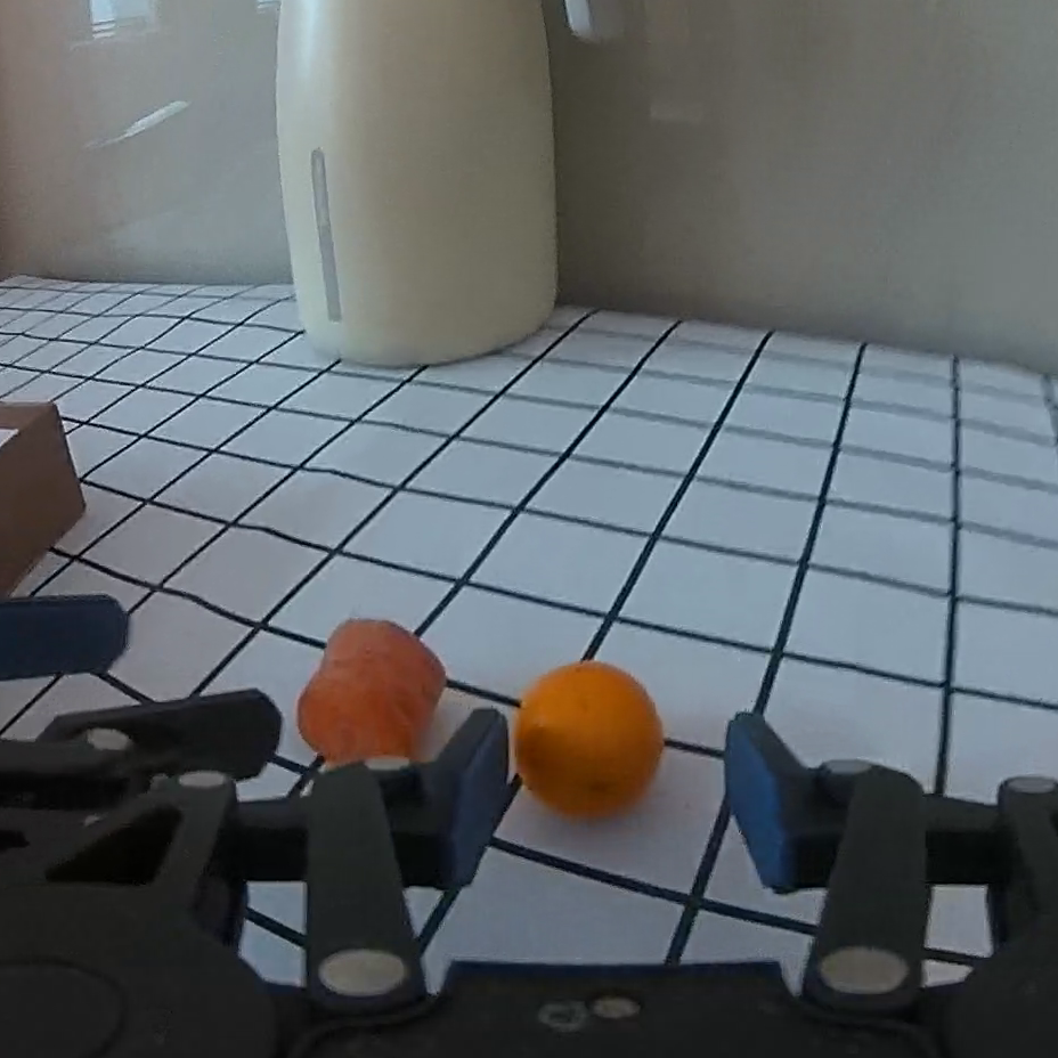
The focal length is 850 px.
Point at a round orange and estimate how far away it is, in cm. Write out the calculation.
Position in the image: (589, 738)
Edges: (573, 663), (601, 820)
Apparent span = √((601 − 573)² + (820 − 663)²) = 159 px
Actual span ≈ 3.4 cm
Distance from the camera = focal length × actual span / apparent span = 850 × 3.4 / 159 = 18.2 cm
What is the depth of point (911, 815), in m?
0.083
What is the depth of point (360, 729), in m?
0.174
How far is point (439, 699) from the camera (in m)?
0.199
